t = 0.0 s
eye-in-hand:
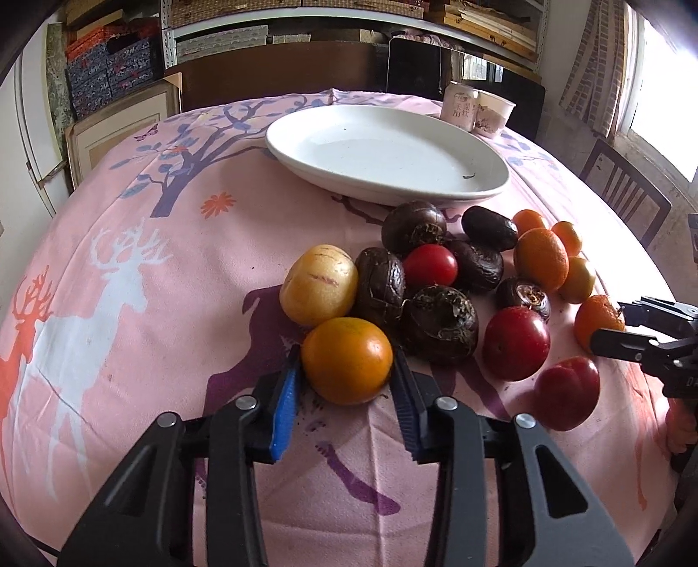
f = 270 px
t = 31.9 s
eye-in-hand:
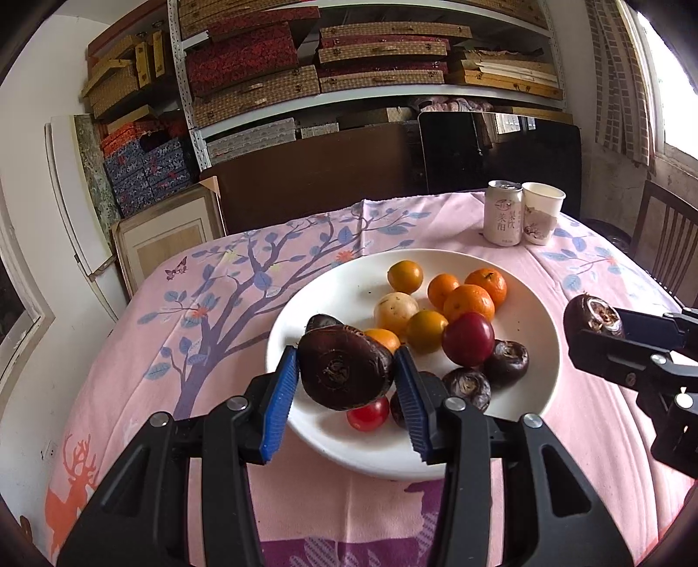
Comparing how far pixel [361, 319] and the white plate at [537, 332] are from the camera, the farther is pixel [361, 319].
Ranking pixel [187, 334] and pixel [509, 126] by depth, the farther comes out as pixel [509, 126].
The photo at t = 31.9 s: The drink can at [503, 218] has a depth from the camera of 327 millimetres.
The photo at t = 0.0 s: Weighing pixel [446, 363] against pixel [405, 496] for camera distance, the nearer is pixel [405, 496].
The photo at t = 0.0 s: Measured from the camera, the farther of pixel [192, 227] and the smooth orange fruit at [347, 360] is pixel [192, 227].
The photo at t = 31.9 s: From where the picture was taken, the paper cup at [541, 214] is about 304 millimetres away.
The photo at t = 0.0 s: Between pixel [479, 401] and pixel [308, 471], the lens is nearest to pixel [308, 471].
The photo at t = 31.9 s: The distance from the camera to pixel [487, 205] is 342 millimetres.
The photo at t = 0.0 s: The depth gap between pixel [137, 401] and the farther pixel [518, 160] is 228 millimetres.
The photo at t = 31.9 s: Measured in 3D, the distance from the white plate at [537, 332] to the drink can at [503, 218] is 199 millimetres.
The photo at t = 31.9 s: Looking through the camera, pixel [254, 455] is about 61 millimetres away.
